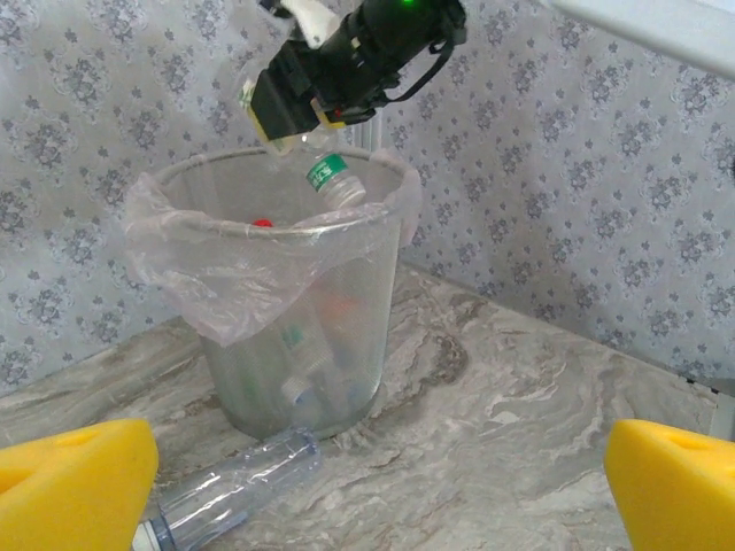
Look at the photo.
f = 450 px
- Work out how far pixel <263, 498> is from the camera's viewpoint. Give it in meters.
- It's roughly 0.443 meters from the lens.
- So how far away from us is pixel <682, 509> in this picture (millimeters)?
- The depth is 70 millimeters.
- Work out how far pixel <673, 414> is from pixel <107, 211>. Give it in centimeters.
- I'd say 78.0 centimeters.
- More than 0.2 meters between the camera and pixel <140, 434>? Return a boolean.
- False
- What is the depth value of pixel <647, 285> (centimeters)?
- 68.3 centimeters, roughly.
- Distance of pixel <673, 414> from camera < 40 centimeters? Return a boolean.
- False
